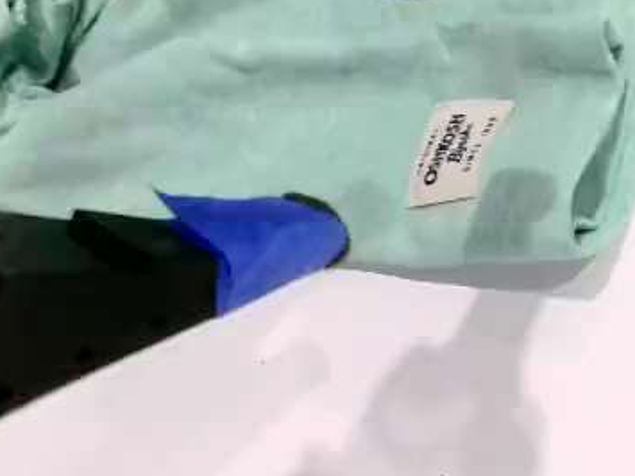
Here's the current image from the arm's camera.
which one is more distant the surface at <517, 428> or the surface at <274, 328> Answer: The surface at <274, 328>, I'd say.
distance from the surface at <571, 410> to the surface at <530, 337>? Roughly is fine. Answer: Looks like 18 millimetres.
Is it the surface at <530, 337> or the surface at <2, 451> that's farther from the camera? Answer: It would be the surface at <2, 451>.
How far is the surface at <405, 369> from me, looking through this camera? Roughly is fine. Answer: Around 167 millimetres.
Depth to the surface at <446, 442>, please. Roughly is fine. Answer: The camera is 156 millimetres from the surface at <446, 442>.
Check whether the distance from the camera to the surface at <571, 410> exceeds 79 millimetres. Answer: Yes.
